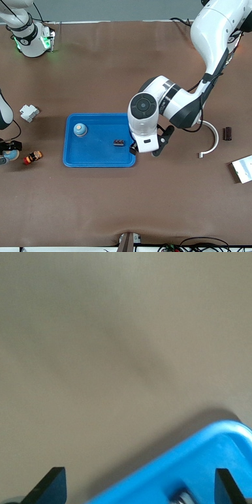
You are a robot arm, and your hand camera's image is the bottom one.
The tray at (238, 448): how far in front of the fingers, along the direction the hand points? Tell me briefly. -> The gripper's remaining advance to be level with the tray at (238, 448) is 5.5 in.
Is the tray at (238, 448) left or right of the robot hand? Tell me briefly. -> Compared with the jaws, the tray at (238, 448) is off to the right.
